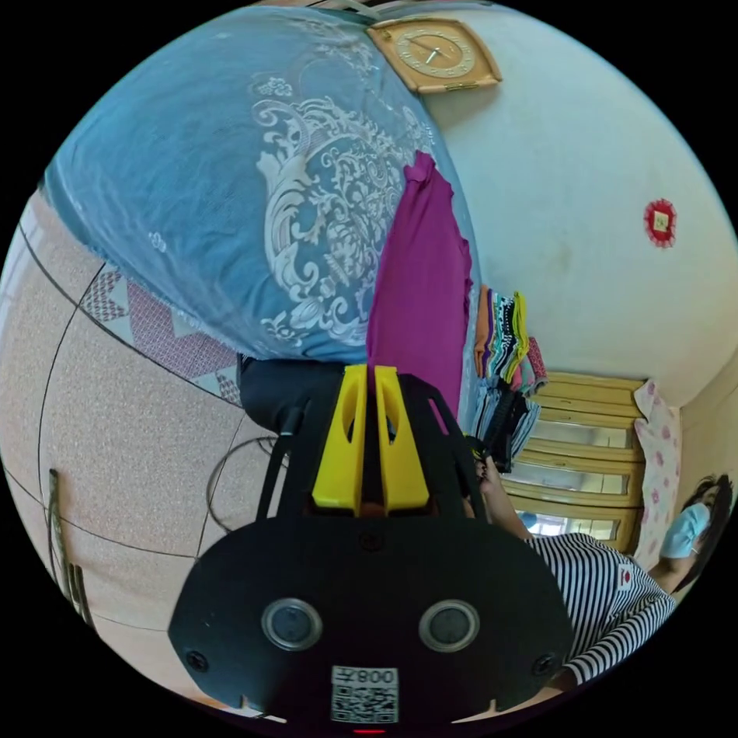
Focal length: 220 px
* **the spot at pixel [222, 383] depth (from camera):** 73 cm
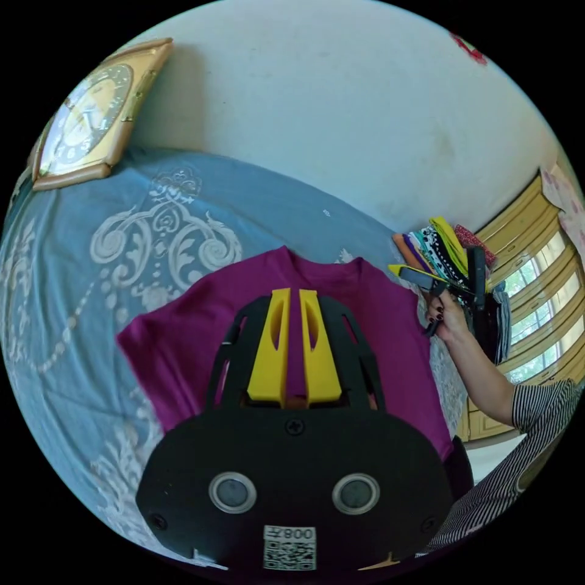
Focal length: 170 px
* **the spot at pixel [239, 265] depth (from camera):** 28 cm
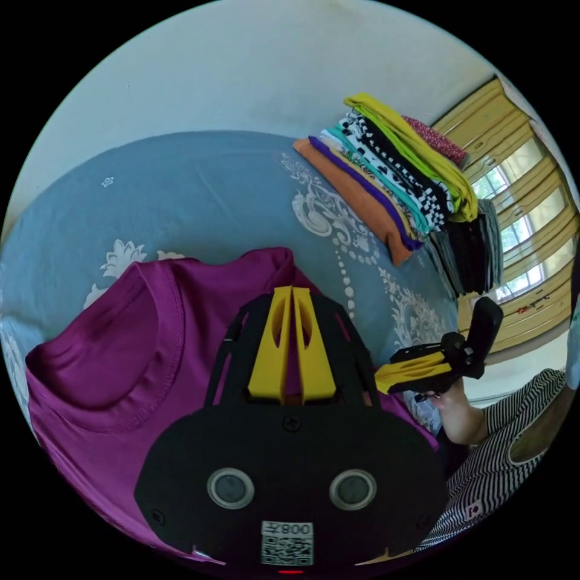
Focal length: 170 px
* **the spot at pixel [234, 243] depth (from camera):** 27 cm
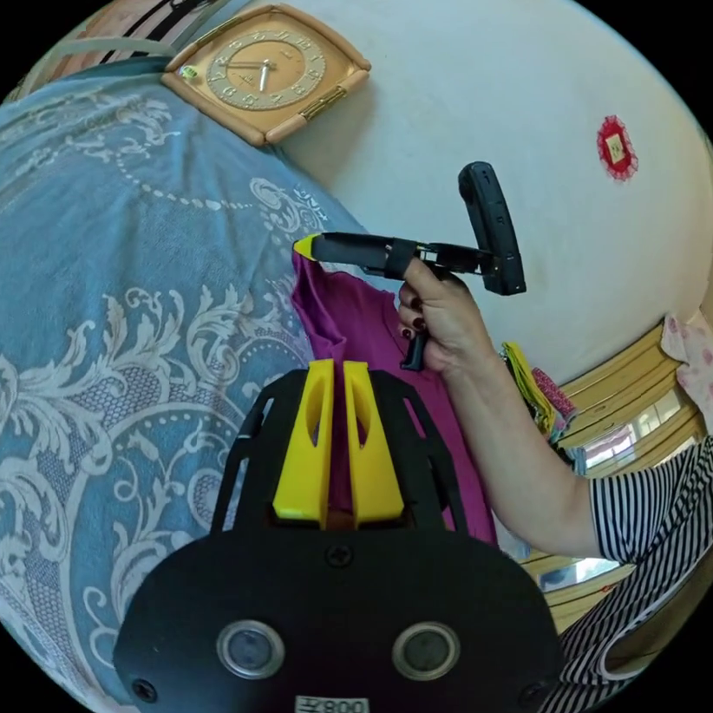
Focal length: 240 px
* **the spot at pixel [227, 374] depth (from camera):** 19 cm
